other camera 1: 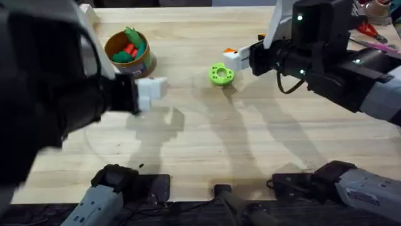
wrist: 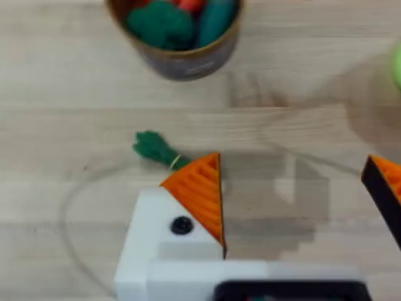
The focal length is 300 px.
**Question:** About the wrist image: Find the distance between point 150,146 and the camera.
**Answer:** 36.2 cm

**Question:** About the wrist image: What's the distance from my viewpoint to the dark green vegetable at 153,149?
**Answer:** 36.1 cm

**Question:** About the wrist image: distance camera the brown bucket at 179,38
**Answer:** 31.5 cm

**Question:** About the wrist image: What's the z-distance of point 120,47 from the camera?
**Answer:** 39.1 cm

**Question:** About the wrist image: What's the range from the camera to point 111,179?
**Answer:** 37.6 cm

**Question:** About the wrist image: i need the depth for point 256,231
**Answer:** 36.7 cm

